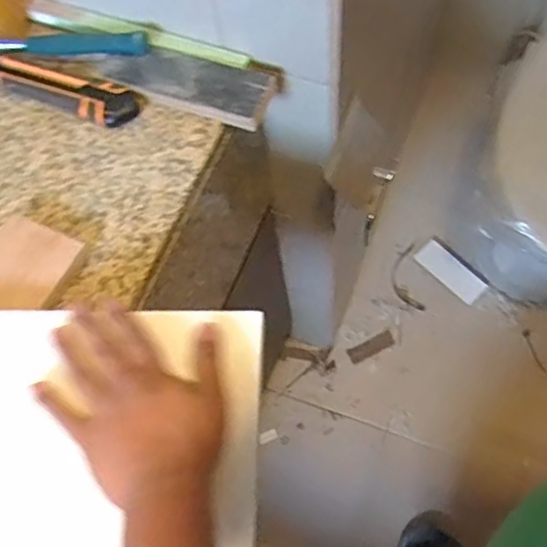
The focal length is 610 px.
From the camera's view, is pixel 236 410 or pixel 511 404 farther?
pixel 511 404

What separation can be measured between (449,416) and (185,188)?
0.980 metres

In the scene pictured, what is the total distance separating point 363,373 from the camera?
138.9 cm

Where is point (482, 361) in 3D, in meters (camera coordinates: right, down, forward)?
(0.496, 0.208, 1.425)

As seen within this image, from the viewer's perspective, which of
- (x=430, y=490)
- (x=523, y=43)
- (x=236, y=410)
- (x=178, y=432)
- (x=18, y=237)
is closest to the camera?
(x=178, y=432)

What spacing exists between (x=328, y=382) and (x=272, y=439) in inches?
7.10

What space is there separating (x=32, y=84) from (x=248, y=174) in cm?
24.9

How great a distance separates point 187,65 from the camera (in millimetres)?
636

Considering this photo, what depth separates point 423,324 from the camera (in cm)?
144.0

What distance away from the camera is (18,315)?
1.671 ft

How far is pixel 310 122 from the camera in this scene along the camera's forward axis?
2.292 ft

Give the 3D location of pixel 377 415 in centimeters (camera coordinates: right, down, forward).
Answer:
(23.4, 31.8, 135.6)

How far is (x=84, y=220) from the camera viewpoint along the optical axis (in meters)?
0.589

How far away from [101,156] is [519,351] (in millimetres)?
1134

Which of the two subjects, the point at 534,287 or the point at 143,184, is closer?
the point at 143,184

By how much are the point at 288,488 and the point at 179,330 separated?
943mm

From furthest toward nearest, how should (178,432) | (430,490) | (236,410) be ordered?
(430,490) → (236,410) → (178,432)

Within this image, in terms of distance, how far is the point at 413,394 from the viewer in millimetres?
1379

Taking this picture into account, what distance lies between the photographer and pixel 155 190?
59.8 cm

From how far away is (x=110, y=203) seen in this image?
1.956 feet

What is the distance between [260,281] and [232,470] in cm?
97.8

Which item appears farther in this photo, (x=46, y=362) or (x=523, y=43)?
(x=523, y=43)

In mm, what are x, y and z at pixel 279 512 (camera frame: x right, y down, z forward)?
(13, 505, 1292)
